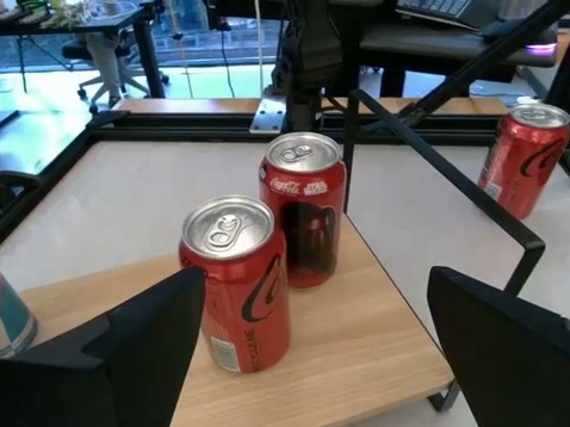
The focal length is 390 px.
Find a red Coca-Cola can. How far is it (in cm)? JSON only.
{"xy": [302, 172], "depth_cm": 26.7}
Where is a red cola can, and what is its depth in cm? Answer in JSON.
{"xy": [233, 239], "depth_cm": 21.2}
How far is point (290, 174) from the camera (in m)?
0.270
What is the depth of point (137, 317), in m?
0.073
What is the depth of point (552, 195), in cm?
48.5
